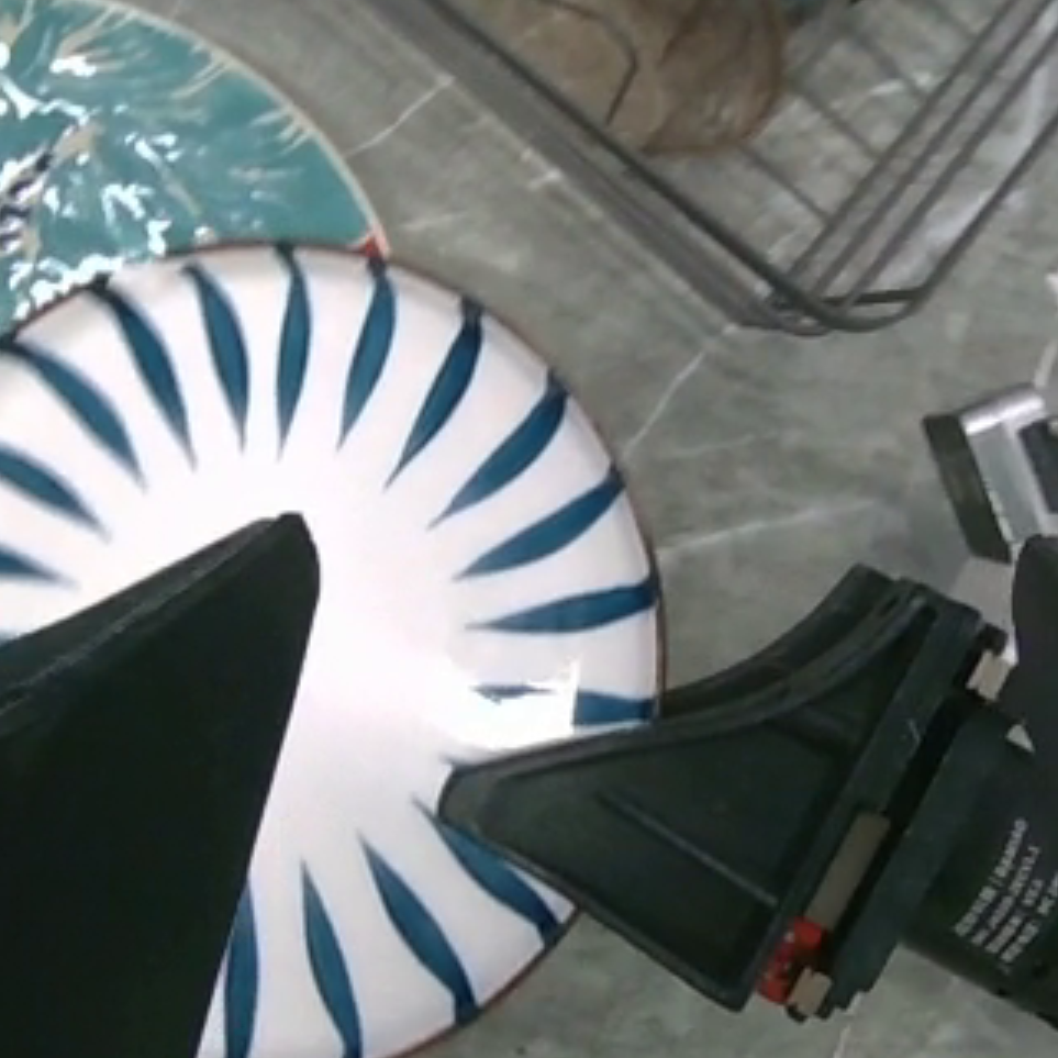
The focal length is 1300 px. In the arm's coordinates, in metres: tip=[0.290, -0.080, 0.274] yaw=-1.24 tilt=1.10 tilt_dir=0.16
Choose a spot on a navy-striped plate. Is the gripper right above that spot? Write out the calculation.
Navy-striped plate: at (222, 387)
Spot straight below the gripper: (460, 601)
Error right in the image ≈ -0.059 m
Error up in the image ≈ 0.050 m
Image right, in the arm's axes = (cos(yaw), sin(yaw)) = (cos(-1.24), sin(-1.24)) = (0.325, -0.946)
Image up, in the arm's axes = (-sin(yaw), cos(yaw)) = (0.946, 0.325)
Move = error right × image right + error up × image up = -0.059 × (0.325, -0.946) + 0.050 × (0.946, 0.325) = (0.028, 0.072) m
Goal = tip + move = (0.290, -0.080) + (0.028, 0.072) = (0.318, -0.008) m
Distance to move = √(0.028² + 0.072²) = 0.077 m
Lined up (within 0.02 m)? 0.077 ≥ 0.02, so no
